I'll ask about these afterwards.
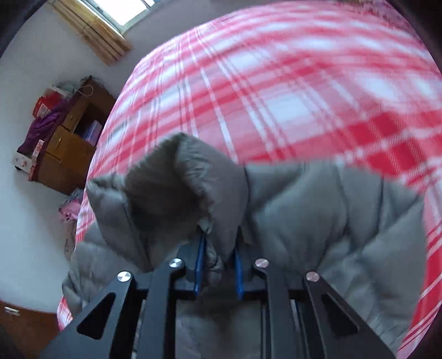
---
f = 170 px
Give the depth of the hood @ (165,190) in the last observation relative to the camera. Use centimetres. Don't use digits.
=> thirteen centimetres
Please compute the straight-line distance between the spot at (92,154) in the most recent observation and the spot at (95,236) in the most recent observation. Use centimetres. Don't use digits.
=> one hundred thirty-seven centimetres
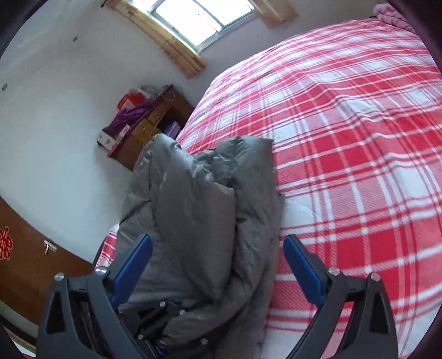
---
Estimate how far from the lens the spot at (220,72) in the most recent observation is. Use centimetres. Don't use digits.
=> one hundred seventy-three centimetres
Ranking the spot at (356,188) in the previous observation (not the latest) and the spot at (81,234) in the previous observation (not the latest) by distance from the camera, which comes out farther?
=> the spot at (81,234) in the previous observation (not the latest)
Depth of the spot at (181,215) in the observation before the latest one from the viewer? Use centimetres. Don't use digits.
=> fourteen centimetres
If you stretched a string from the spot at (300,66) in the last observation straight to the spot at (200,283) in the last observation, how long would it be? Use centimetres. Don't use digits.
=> fifty-six centimetres
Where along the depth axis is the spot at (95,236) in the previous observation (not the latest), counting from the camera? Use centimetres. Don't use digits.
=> eighteen centimetres
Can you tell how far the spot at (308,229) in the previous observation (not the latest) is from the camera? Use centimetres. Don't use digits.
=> nine centimetres
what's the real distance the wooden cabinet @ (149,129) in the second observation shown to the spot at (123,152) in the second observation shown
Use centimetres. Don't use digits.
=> thirty-eight centimetres
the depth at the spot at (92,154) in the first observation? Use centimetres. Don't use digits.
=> one hundred sixteen centimetres
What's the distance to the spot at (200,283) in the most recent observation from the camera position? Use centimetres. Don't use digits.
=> fifteen centimetres
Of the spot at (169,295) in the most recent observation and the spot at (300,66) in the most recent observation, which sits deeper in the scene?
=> the spot at (300,66) in the most recent observation
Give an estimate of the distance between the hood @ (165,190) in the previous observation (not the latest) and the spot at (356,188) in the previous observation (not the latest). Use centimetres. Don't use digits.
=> fourteen centimetres
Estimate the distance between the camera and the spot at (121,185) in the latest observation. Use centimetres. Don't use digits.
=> one hundred seventy-seven centimetres
